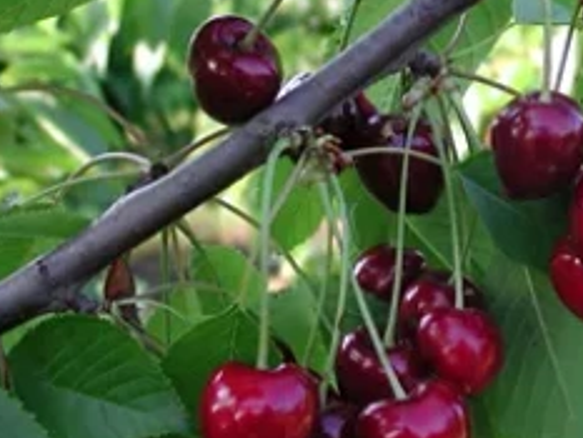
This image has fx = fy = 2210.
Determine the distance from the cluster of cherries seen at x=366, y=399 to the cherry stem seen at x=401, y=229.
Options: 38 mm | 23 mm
38 mm
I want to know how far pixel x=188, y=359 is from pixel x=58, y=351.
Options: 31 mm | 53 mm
31 mm
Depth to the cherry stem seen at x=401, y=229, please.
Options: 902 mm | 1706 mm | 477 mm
477 mm
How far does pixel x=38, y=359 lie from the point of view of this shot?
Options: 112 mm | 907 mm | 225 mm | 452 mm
452 mm
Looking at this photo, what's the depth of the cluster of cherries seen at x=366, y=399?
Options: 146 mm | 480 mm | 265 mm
480 mm
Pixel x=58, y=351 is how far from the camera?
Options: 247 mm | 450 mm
450 mm
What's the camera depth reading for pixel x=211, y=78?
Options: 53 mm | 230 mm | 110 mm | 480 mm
480 mm
